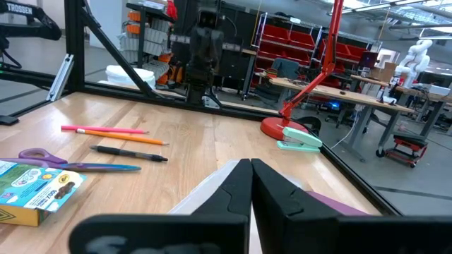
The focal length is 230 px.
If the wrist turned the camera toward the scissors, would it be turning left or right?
left
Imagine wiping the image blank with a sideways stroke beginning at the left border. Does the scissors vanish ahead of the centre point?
yes
